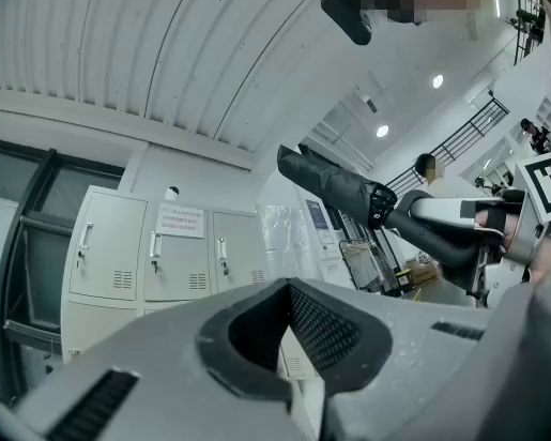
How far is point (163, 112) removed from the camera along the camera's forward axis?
1.12 metres

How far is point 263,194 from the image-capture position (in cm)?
180.8

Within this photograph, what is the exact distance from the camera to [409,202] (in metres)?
0.16

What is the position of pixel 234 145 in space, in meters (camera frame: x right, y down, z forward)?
(-0.469, -0.845, 1.677)

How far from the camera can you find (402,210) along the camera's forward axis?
161mm

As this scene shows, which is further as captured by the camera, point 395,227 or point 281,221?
point 281,221

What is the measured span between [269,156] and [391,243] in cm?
518.5

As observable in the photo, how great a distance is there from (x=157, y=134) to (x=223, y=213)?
111.6cm

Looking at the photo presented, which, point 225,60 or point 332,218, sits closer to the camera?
point 225,60

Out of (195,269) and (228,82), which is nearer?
(195,269)

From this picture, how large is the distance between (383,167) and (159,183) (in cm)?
690.1

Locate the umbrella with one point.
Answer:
(336,184)

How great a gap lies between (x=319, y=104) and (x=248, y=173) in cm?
106.2

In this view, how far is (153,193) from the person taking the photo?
1083mm

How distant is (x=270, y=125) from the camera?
1.53 meters

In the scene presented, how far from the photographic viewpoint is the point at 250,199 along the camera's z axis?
1.66m

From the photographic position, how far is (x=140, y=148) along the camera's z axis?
3.635ft

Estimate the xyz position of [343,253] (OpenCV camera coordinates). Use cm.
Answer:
(96.9, 48.2, 219.6)
